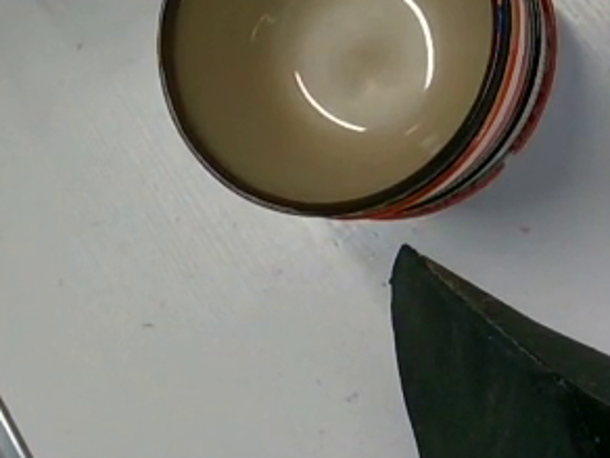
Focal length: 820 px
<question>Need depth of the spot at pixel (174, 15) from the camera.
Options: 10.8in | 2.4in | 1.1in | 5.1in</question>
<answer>10.8in</answer>
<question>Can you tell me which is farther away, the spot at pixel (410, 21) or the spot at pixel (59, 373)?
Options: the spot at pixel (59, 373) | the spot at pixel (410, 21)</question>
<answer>the spot at pixel (59, 373)</answer>
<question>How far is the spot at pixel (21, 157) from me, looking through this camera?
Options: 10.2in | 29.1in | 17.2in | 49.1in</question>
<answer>17.2in</answer>
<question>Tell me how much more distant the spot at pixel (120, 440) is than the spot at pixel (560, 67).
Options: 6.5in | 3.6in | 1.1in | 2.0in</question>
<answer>3.6in</answer>
